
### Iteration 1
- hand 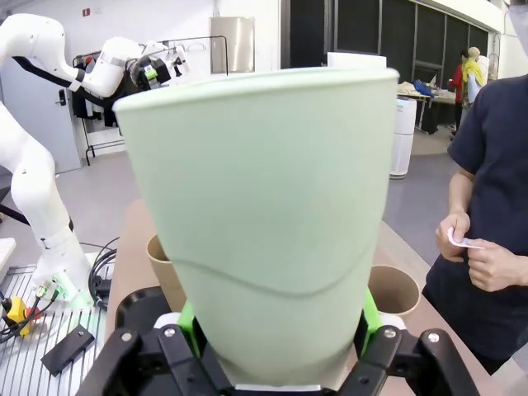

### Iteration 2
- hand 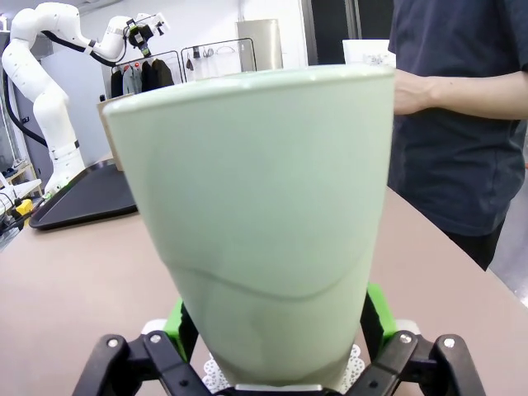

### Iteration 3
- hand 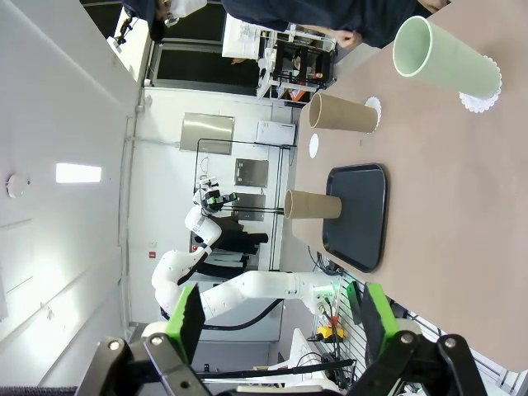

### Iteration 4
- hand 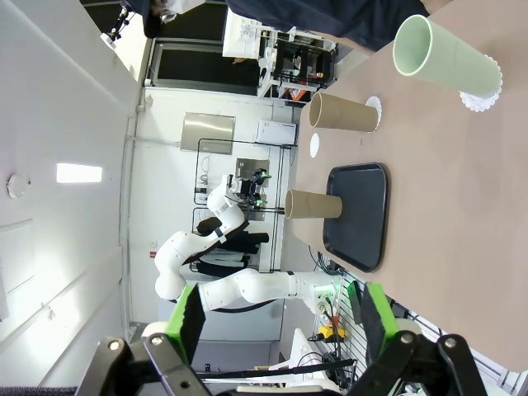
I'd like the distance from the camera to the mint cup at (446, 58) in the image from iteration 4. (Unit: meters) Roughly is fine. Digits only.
0.3

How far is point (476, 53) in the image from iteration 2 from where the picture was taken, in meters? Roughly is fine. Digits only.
0.3

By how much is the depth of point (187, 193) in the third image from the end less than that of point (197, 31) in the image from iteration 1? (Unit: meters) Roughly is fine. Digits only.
3.4

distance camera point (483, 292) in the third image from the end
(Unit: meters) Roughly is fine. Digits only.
0.2

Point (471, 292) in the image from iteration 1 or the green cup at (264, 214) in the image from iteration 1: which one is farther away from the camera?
point (471, 292) in the image from iteration 1

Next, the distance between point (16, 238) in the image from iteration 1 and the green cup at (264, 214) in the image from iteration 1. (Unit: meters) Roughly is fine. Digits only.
3.2

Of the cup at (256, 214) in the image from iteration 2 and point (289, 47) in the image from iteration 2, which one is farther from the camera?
point (289, 47) in the image from iteration 2

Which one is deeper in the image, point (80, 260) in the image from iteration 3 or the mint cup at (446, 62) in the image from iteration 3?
point (80, 260) in the image from iteration 3

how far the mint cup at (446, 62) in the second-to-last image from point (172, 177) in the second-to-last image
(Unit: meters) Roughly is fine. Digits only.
4.6

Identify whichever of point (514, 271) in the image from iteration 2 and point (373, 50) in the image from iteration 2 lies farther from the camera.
point (373, 50) in the image from iteration 2

